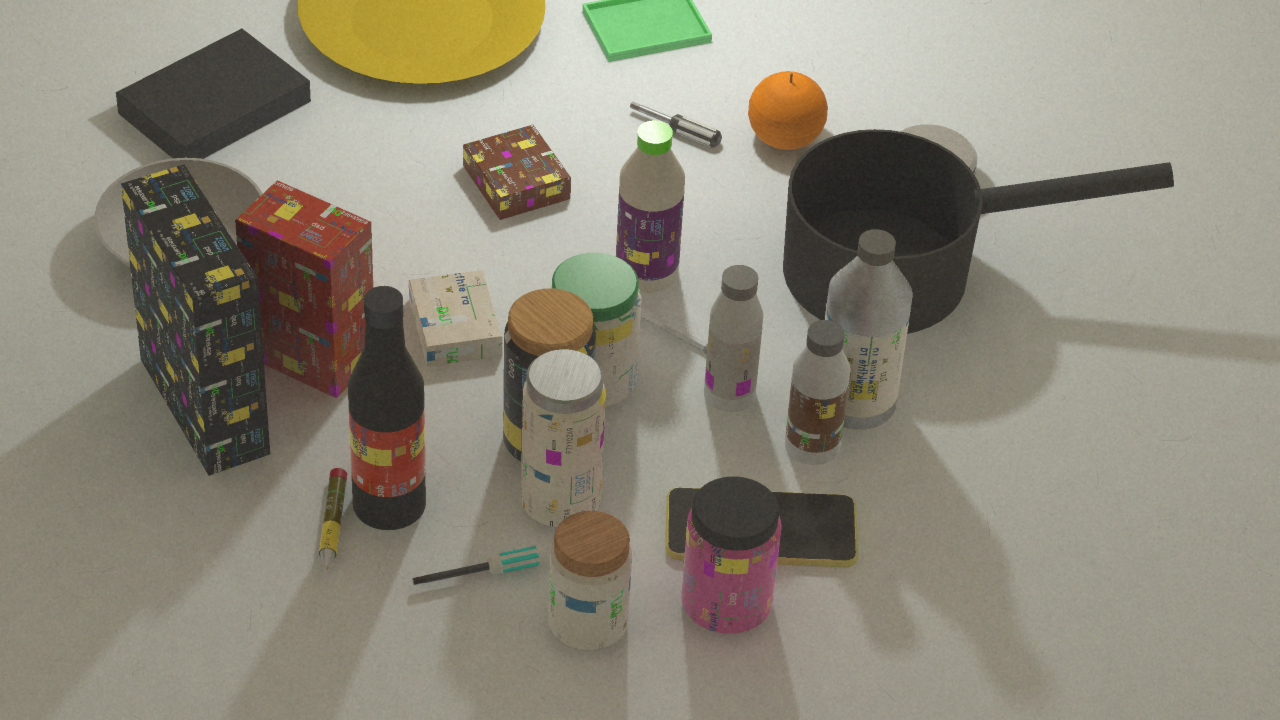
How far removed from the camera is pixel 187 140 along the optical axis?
2.63 metres

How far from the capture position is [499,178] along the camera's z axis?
8.570 ft

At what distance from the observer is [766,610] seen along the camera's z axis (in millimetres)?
2277

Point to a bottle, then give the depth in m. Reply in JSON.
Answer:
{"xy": [386, 420], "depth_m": 2.252}

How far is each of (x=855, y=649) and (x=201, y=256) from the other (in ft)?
1.97

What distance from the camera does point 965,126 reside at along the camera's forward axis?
273.4 cm

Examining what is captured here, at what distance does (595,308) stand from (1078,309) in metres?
0.47

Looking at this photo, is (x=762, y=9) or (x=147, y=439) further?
(x=762, y=9)

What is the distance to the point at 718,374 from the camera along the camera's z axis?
2.43 meters

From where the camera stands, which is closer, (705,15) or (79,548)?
(79,548)

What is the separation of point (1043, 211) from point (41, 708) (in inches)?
40.38

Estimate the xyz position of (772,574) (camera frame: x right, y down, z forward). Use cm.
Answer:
(10.3, 16.7, 225.2)

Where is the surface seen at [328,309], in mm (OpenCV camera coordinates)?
(-256, -42, 2374)

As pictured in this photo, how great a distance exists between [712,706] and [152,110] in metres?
0.83

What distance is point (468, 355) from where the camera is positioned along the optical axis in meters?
2.48

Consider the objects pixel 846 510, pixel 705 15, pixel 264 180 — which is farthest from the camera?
pixel 705 15

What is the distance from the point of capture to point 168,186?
232.5 centimetres

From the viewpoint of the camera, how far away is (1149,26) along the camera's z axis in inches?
112.40
